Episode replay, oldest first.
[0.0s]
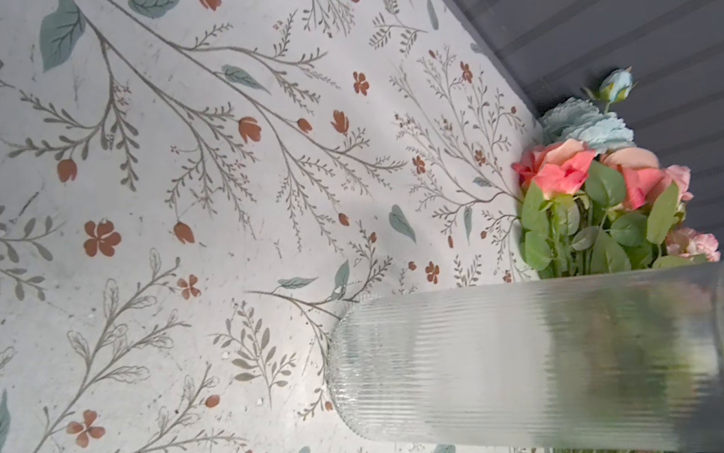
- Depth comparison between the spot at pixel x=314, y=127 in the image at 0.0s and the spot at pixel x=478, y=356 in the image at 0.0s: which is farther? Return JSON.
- {"value": "spot at pixel x=314, y=127 in the image at 0.0s"}
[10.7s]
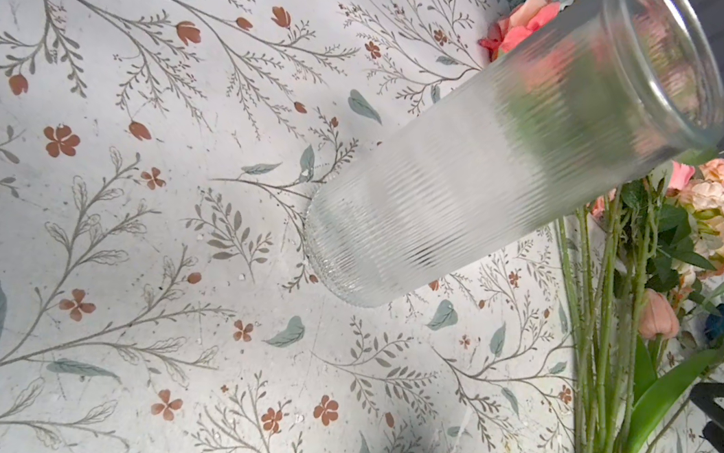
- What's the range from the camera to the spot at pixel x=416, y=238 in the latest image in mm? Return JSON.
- {"value_mm": 239}
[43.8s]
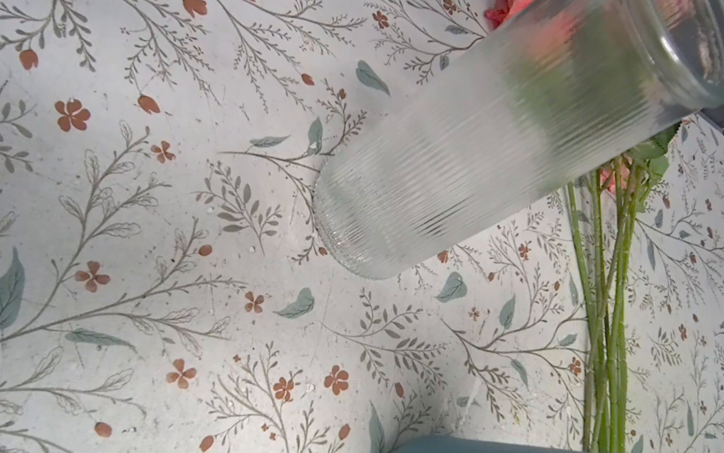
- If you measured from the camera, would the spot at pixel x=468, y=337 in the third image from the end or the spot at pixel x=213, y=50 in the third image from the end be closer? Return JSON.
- {"value": "spot at pixel x=468, y=337 in the third image from the end"}
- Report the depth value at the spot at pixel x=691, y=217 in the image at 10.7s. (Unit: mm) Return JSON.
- {"value_mm": 520}
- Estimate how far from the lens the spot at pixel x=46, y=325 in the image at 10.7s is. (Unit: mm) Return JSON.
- {"value_mm": 202}
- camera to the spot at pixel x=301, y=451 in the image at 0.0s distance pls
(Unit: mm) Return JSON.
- {"value_mm": 251}
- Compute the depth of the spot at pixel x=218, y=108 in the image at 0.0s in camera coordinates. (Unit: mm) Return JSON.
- {"value_mm": 268}
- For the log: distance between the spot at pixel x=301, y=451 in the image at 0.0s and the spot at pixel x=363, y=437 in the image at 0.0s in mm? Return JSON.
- {"value_mm": 46}
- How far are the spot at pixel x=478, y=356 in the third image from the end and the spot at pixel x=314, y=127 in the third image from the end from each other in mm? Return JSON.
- {"value_mm": 177}
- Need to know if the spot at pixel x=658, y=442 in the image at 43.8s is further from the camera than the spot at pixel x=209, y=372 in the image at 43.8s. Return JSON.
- {"value": true}
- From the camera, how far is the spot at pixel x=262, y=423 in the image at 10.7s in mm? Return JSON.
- {"value_mm": 243}
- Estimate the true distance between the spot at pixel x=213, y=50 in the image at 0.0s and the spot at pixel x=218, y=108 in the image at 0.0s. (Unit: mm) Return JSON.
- {"value_mm": 32}
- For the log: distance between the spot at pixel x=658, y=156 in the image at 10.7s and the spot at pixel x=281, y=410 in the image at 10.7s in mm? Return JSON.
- {"value_mm": 207}
